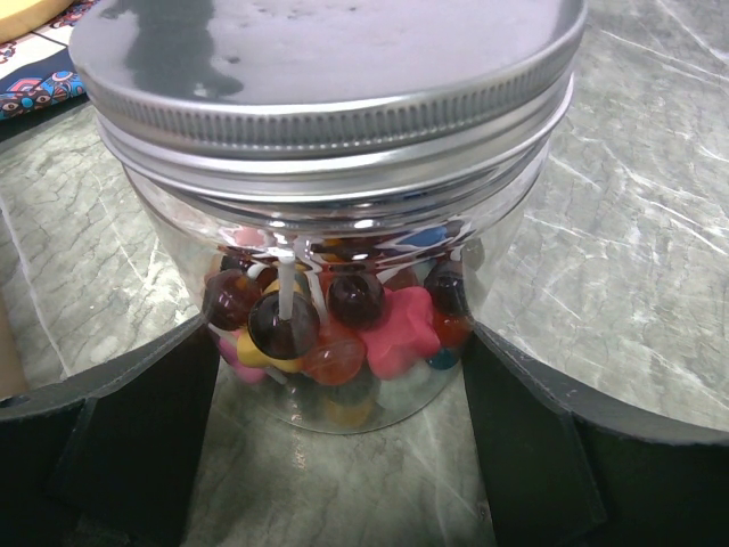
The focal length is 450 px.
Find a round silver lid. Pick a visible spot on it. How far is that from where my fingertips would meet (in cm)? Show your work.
Where the fingertips would meet: pixel (345, 329), depth ≈ 14.9 cm
Round silver lid: pixel (209, 79), depth ≈ 5.4 cm
Ahead = object depth − fingertip depth = 5.4 − 14.9 = -9.5 cm
Right of the fingertips ≈ -1.3 cm
Down from the fingertips ≈ -4.2 cm
Total distance = √(ahead² + right² + down²) = √((-9.5)² + (-1.3)² + (-4.2)²) = 10.5 cm
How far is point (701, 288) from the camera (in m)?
0.170
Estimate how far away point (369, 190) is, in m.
0.055
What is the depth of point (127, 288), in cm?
16.4
